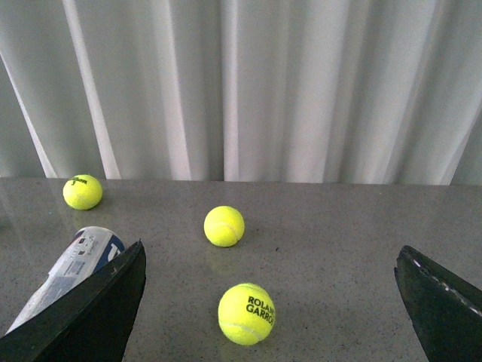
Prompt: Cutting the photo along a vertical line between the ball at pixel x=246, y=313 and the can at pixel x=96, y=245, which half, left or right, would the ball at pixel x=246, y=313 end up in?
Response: right

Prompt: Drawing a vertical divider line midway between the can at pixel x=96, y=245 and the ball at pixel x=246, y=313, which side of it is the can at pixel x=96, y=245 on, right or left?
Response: left

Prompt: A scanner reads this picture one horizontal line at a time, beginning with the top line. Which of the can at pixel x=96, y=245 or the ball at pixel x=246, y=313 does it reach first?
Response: the can

